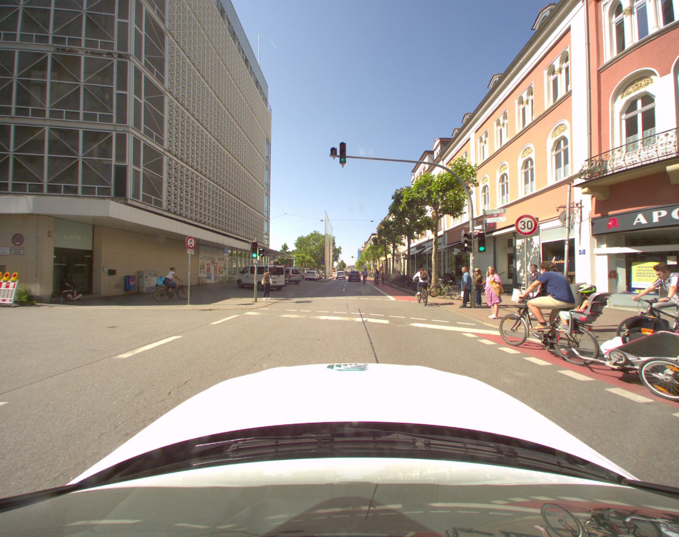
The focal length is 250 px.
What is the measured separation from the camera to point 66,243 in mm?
12752

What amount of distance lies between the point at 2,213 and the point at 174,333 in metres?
12.3

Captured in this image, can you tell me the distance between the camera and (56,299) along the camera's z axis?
38.9 ft

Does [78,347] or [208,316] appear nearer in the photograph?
[78,347]

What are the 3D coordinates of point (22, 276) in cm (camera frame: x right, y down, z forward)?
(-1438, 43, 1135)

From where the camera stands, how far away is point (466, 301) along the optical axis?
39.8 feet

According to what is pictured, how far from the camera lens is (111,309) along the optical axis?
35.0 feet

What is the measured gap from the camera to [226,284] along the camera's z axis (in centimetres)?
2533

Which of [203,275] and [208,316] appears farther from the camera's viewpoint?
[203,275]

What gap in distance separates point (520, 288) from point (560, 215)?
8.63 metres

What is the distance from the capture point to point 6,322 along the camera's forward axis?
774 cm

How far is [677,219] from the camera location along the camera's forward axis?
8.50m

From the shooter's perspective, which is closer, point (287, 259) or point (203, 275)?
point (203, 275)

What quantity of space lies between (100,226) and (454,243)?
25.8 meters

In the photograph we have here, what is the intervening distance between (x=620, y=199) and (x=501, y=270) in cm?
860

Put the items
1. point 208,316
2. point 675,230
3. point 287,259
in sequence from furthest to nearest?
1. point 287,259
2. point 675,230
3. point 208,316

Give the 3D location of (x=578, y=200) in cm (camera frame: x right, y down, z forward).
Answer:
(1045, -293, 1132)

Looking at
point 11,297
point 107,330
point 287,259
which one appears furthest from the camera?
point 287,259

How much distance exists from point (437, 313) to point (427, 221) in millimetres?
15444

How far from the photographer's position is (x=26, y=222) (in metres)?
11.5

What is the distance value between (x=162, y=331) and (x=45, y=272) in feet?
32.7

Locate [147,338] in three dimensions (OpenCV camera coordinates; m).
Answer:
(-4.65, 1.66, 6.01)

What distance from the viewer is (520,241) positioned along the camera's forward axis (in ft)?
51.1
